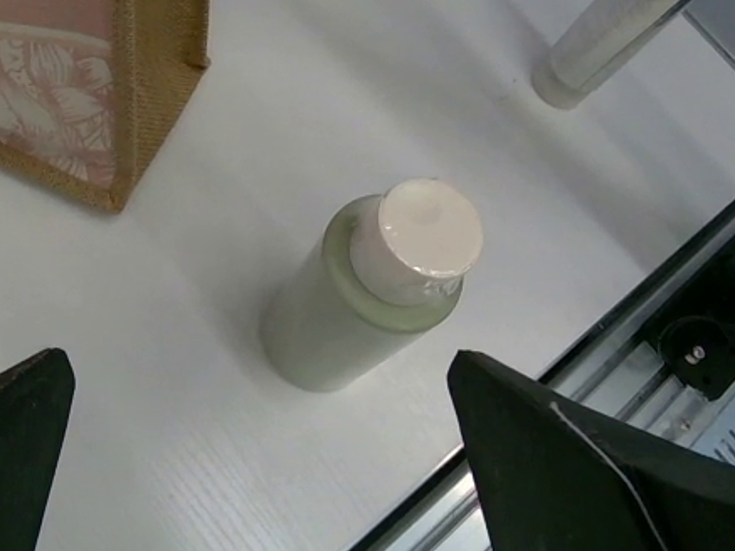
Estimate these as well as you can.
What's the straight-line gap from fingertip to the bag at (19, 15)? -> 23.5 cm, roughly.
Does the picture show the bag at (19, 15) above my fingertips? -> Yes.
